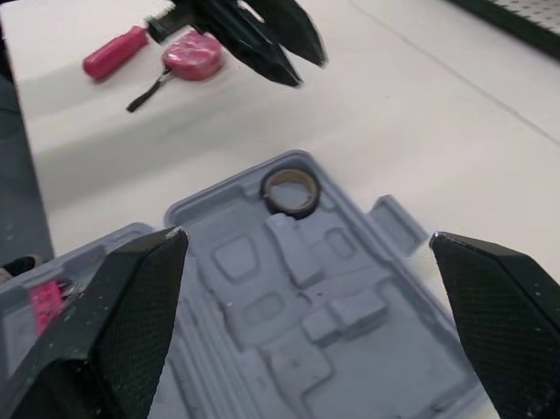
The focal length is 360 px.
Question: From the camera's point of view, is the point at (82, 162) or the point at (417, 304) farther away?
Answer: Farther: the point at (82, 162)

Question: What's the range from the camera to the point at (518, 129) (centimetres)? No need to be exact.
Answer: That's 31 centimeters.

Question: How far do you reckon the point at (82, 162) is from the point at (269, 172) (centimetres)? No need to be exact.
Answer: roughly 17 centimeters

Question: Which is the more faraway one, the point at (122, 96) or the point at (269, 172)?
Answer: The more distant is the point at (122, 96).

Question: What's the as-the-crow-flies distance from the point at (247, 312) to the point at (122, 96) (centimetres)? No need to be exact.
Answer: Roughly 27 centimeters.

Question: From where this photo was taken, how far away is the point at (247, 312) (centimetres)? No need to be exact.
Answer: 22 centimeters from the camera.

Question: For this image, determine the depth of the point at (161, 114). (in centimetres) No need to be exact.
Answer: That's 34 centimeters.

